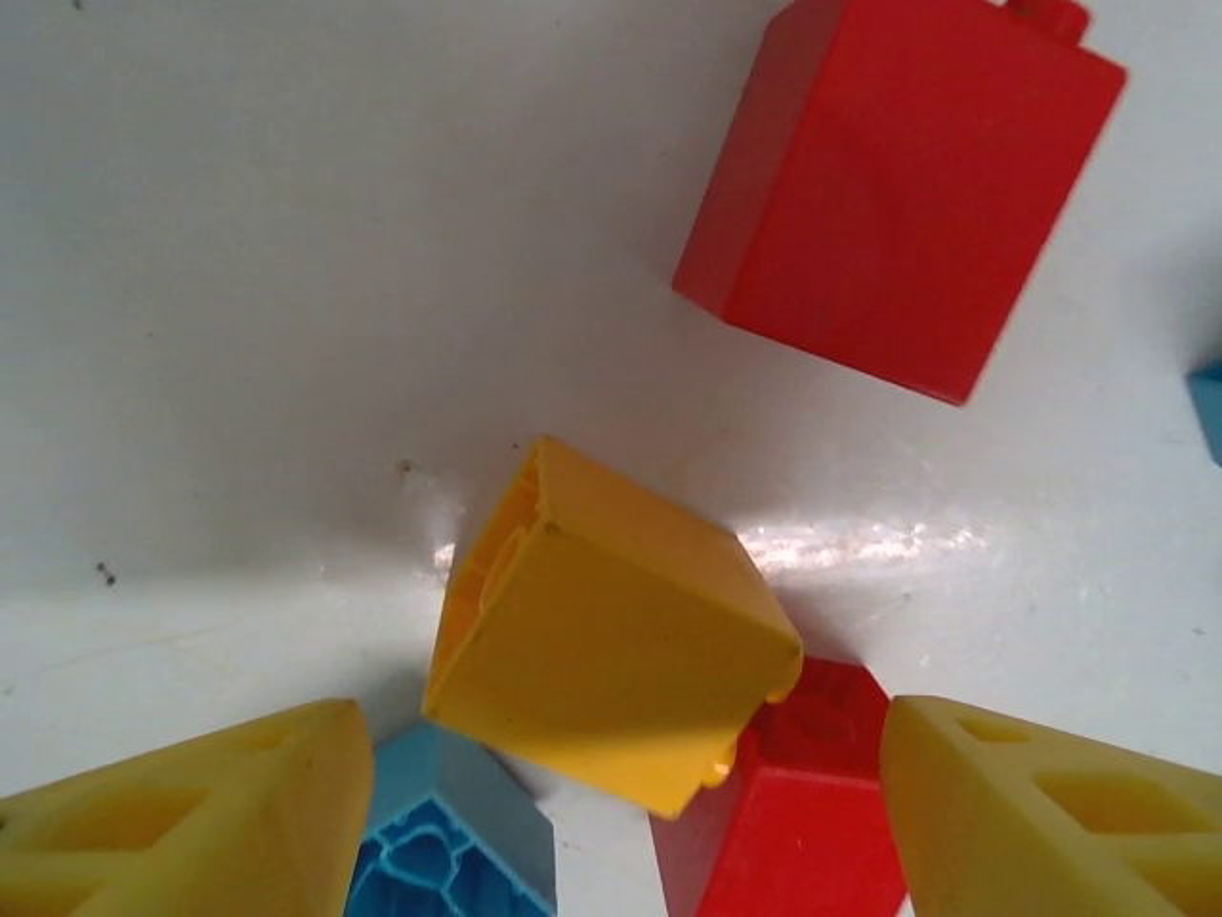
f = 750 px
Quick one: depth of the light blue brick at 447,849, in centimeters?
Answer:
12.4
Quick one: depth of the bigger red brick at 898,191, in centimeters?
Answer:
7.8
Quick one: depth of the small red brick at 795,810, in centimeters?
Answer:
10.4
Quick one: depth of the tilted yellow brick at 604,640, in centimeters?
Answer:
9.1
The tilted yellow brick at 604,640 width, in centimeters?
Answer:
4.9
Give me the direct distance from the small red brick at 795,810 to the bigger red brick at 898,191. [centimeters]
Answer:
8.1
